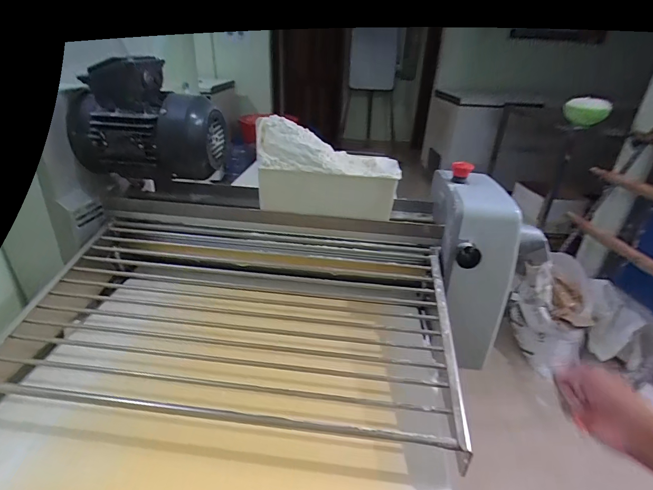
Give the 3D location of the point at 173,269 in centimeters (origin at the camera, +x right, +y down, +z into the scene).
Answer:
(-26.2, 4.2, 61.6)

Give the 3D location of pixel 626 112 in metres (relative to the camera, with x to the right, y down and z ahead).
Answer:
(1.751, -0.775, 2.102)

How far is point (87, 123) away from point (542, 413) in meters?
2.071

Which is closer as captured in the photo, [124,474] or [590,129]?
[124,474]

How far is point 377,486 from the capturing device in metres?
0.431

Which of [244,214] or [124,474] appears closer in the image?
[124,474]

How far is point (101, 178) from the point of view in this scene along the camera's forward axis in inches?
28.24

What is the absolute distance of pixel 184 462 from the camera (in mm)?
444

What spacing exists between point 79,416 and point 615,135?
2707 mm

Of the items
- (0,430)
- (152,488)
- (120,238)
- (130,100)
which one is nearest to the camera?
(152,488)

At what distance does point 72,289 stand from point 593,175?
2.622m

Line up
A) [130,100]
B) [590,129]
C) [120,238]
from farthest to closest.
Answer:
[590,129] → [120,238] → [130,100]

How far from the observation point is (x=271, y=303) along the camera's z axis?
1.839 feet

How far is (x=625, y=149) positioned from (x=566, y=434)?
1511mm

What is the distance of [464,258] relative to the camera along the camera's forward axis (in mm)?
588

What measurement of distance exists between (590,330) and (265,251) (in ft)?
5.915

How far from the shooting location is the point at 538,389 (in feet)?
5.868

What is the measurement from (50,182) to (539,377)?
6.863 ft

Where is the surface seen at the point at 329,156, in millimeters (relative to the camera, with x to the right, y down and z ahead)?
(5, -159, 642)

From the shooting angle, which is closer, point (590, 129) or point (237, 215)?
point (237, 215)

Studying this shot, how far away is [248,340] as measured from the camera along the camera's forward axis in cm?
51.7

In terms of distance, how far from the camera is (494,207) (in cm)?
62.3

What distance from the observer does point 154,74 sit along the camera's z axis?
2.167 feet
